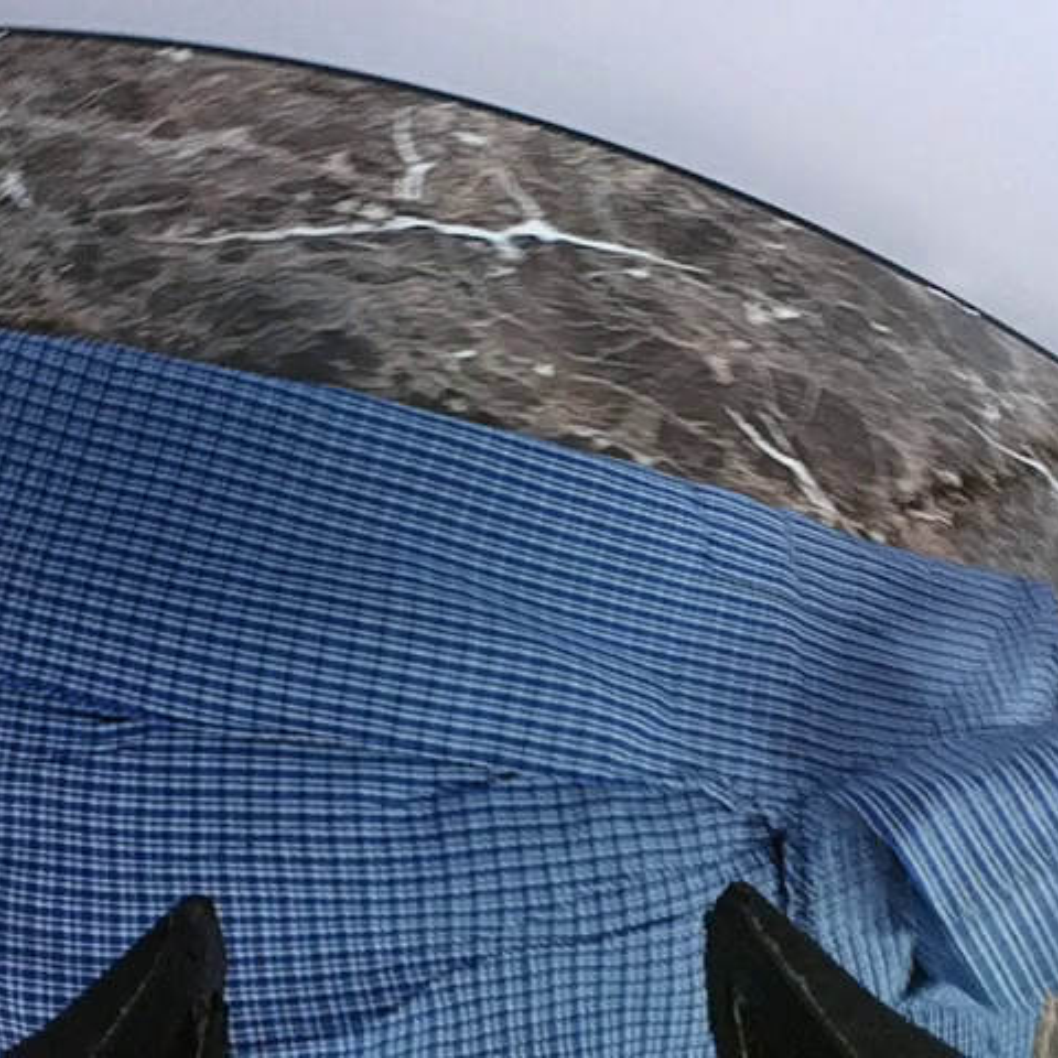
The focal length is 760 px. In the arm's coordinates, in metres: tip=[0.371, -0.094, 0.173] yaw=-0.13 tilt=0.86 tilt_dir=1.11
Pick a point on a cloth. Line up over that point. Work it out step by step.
Cloth: at (461, 699)
Spot straight below the gripper: (304, 868)
Error right in the image ~ 0.051 m
Error up in the image ~ 0.057 m
Image right, in the arm's axes = (cos(yaw), sin(yaw)) = (cos(-0.13), sin(-0.13)) = (0.992, -0.130)
Image up, in the arm's axes = (-sin(yaw), cos(yaw)) = (0.130, 0.992)
Move = error right * image right + error up * image up = 0.051 * (0.992, -0.130) + 0.057 * (0.130, 0.992) = (0.058, 0.050) m
New position = tip + move = (0.371, -0.094) + (0.058, 0.050) = (0.429, -0.044) m
Distance to move = sqrt(0.058**2 + 0.050**2) = 0.077 m
Lined up before the move (within 0.02 m)? 0.077 >= 0.02, so no
